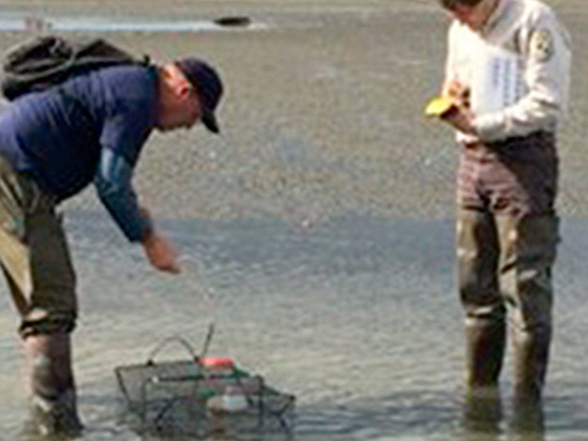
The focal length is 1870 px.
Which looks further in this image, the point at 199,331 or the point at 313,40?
the point at 313,40

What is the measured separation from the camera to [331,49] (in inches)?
1204

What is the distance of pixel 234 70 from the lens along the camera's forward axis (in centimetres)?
2556

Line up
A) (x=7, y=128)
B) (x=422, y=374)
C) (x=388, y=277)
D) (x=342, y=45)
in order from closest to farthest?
(x=7, y=128) → (x=422, y=374) → (x=388, y=277) → (x=342, y=45)

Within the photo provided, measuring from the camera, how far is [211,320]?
9.43 meters

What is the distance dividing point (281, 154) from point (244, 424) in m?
9.21

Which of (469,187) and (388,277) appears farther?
(388,277)

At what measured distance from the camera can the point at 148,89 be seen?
277 inches

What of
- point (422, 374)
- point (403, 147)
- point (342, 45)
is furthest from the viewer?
point (342, 45)

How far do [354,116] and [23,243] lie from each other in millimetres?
12711

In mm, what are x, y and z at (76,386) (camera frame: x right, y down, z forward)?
(-949, 728, 8161)

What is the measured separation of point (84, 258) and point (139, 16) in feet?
112

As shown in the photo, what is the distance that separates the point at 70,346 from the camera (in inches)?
294

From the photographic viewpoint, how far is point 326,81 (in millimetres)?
24106

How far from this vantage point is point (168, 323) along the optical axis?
370 inches

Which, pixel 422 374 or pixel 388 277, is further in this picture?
pixel 388 277

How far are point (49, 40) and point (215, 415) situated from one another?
1.64m

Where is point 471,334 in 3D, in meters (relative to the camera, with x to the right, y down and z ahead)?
(0.77, 0.49, 8.14)

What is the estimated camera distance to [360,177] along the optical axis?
15220 millimetres

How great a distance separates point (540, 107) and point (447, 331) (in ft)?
6.45

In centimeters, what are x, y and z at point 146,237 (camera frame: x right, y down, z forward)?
(-55, 7, 700)

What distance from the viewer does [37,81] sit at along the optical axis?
732 centimetres

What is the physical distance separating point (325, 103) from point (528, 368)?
43.4 ft
